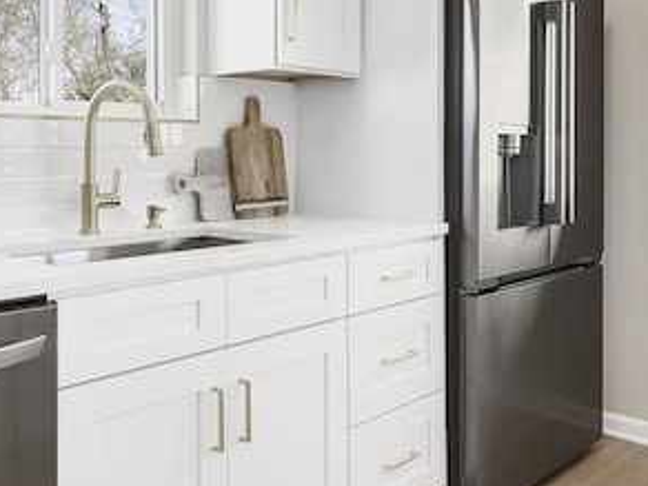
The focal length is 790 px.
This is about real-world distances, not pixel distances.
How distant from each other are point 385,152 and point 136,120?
819mm

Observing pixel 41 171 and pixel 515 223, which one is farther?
pixel 515 223

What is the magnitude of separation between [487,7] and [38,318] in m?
1.68

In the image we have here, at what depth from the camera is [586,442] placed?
122 inches

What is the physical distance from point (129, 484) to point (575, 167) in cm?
192

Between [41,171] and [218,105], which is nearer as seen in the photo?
[41,171]

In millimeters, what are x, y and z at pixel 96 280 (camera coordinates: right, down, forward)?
(-446, 72, 1526)

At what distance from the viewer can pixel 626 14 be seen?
3.15m

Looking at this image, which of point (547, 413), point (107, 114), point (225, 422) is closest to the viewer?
point (225, 422)

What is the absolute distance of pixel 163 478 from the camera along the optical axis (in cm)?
171

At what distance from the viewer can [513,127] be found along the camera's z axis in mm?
2573

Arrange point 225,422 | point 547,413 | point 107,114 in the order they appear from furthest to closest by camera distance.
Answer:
1. point 547,413
2. point 107,114
3. point 225,422

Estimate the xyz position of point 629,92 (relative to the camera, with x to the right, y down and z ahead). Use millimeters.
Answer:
(1211, -609, 3176)

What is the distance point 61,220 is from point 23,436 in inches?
35.1

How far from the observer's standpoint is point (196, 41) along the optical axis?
251 cm

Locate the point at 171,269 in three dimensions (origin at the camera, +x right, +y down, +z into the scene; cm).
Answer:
(-33, 5, 168)

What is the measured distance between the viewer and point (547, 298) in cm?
280

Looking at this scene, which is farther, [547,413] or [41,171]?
[547,413]

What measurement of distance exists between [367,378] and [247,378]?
1.60 feet

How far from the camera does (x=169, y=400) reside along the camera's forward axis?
1706 millimetres

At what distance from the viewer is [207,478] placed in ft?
5.91

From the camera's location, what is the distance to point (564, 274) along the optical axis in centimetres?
291

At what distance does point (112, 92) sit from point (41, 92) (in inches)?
9.7
